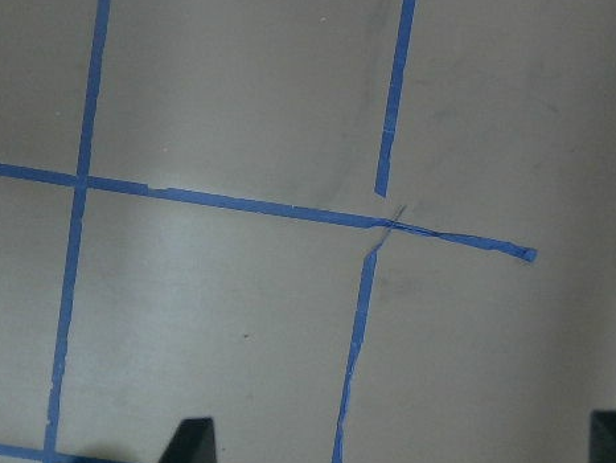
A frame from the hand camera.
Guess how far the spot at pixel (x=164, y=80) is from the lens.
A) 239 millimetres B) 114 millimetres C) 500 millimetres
C
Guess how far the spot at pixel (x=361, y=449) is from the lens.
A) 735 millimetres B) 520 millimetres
B
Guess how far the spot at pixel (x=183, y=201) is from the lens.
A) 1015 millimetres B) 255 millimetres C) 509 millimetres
C
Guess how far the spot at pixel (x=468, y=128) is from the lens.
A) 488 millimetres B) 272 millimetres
A
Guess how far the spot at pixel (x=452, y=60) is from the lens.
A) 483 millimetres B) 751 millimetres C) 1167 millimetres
A
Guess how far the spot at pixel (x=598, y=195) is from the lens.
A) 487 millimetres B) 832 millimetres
A
